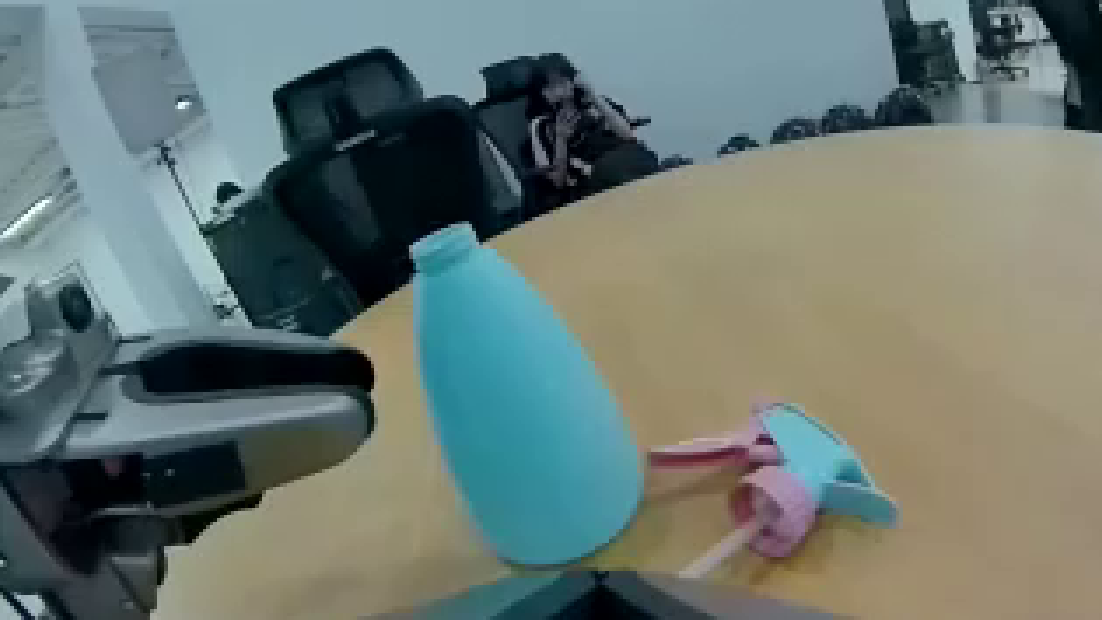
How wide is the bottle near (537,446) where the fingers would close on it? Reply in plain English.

Somewhere near 7.1 cm.

